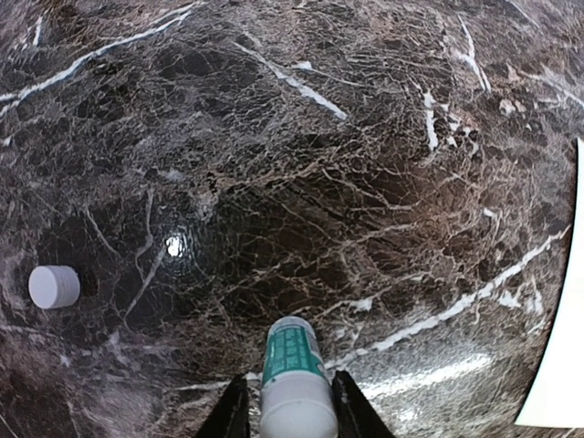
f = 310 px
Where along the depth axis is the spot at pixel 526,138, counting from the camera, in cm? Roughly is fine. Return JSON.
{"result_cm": 17}
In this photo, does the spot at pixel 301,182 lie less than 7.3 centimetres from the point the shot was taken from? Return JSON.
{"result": false}
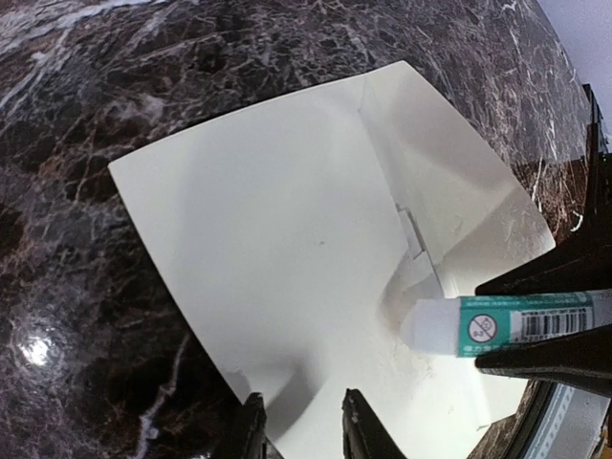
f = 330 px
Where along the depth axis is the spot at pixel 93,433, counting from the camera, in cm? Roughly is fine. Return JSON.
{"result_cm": 8}
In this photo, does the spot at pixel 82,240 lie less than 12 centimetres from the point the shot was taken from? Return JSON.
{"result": true}
